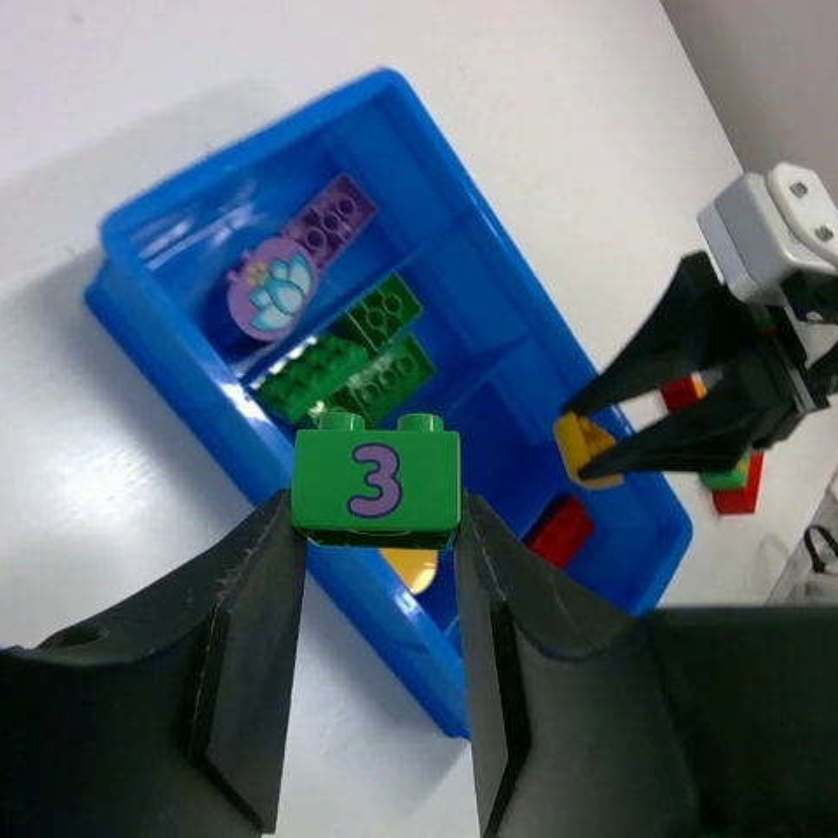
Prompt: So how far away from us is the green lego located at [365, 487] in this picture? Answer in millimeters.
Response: 130 millimeters

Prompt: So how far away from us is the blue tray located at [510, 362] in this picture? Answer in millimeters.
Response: 454 millimeters

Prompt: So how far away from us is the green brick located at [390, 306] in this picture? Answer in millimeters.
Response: 425 millimeters

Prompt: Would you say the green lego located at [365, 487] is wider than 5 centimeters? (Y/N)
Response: N

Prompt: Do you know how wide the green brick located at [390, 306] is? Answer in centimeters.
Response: 3.0 centimeters

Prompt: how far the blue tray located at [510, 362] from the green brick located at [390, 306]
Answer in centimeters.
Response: 9.0 centimeters

